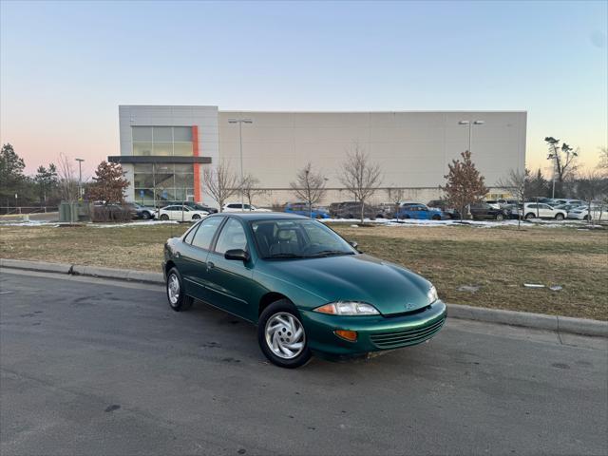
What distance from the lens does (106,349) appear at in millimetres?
4809

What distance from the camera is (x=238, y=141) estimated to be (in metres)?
57.0

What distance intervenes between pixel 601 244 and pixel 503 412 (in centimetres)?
1399

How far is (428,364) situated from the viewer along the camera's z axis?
437 cm

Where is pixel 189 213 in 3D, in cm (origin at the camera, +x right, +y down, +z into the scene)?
(-909, -117, 3397)

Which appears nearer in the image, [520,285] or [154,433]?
[154,433]

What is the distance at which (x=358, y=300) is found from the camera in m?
3.84

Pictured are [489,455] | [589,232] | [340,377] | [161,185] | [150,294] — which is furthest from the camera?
[161,185]

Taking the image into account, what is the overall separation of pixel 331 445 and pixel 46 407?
2314 millimetres

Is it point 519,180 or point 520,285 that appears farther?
point 519,180

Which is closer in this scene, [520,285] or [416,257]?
[520,285]

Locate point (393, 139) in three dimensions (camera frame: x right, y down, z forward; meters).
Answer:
(12.44, -12.31, 59.31)

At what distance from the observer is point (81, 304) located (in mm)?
6863

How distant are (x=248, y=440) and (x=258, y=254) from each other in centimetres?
211

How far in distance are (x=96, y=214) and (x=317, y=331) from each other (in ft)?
96.9

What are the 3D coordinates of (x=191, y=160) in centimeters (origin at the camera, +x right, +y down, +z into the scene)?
(-1323, -798, 5028)

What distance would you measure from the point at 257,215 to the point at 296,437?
313 centimetres

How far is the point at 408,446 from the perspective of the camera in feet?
9.56

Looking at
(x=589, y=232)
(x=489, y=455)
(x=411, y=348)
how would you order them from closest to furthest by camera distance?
1. (x=489, y=455)
2. (x=411, y=348)
3. (x=589, y=232)

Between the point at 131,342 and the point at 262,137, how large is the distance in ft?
180

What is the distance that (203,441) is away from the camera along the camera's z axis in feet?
9.71

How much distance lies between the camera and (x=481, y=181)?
102 feet

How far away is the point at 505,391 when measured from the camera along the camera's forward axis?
3.79 m
